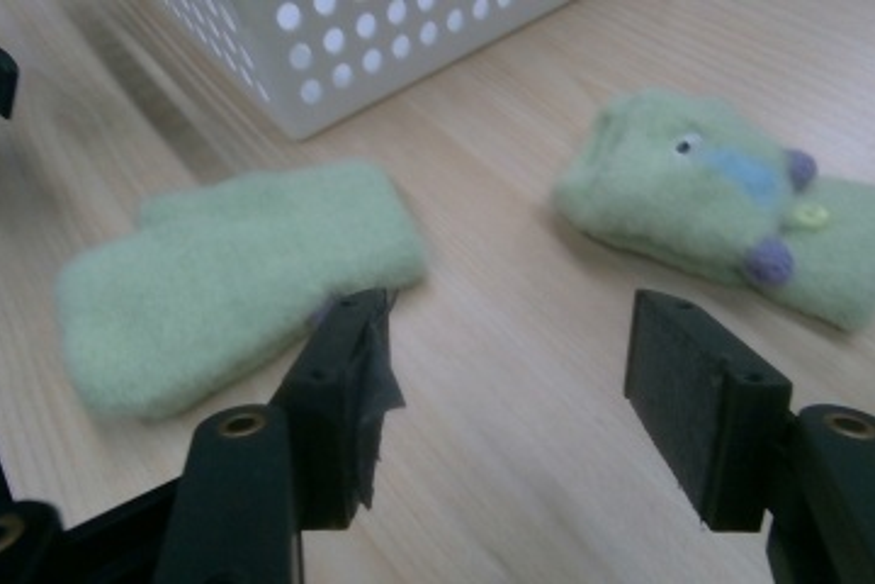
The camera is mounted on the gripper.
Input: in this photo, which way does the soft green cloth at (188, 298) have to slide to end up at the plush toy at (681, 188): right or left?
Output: right
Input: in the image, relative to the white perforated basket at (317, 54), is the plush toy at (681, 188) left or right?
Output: right
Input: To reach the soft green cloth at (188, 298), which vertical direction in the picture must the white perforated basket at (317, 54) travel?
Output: down
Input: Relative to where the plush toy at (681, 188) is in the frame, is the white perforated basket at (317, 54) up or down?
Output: up
